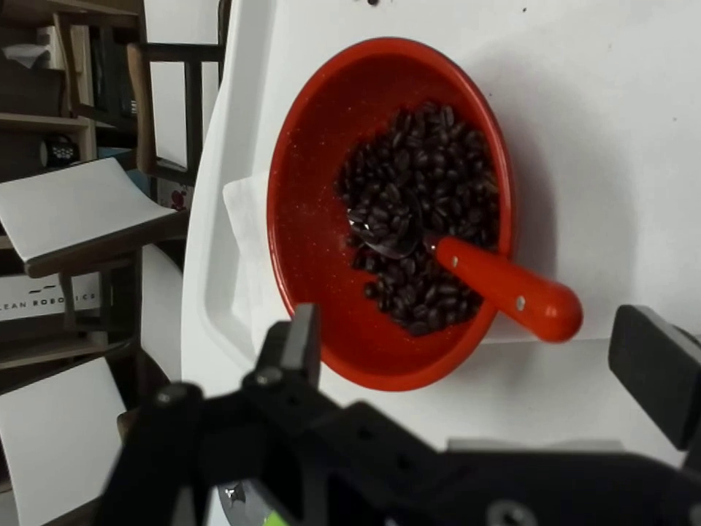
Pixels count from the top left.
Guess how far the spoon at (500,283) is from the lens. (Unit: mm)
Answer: 169 mm.
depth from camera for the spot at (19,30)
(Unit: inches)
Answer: 61.0 in.
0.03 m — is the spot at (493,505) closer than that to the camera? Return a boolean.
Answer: False
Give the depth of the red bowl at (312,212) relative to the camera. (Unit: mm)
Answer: 318 mm.
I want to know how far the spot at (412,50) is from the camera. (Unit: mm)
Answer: 225 mm.
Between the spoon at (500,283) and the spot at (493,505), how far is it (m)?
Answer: 0.103 m.
